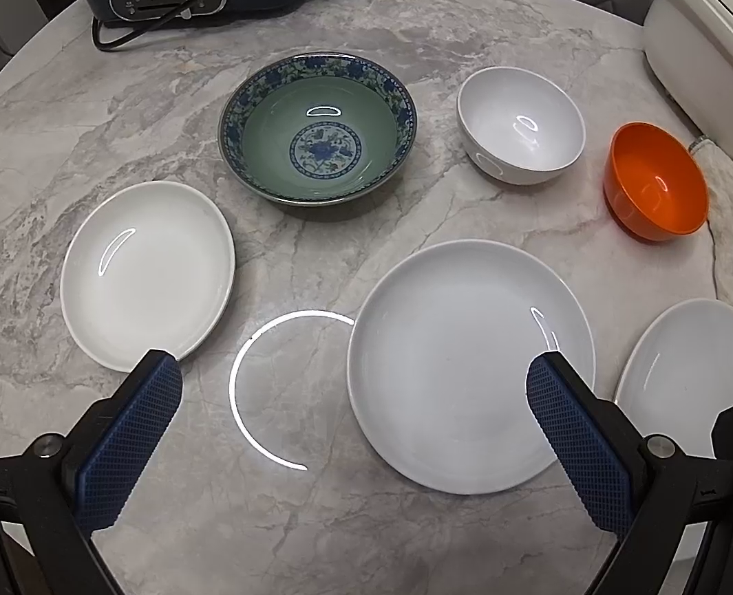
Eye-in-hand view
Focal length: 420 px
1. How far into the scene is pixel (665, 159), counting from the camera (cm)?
30.3 centimetres
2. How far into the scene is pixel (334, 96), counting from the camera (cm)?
32.1 centimetres
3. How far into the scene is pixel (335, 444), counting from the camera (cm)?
26.9 centimetres
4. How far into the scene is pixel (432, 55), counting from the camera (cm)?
36.9 centimetres
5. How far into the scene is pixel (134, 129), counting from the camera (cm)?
33.9 centimetres
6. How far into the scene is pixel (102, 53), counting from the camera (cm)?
37.6 centimetres
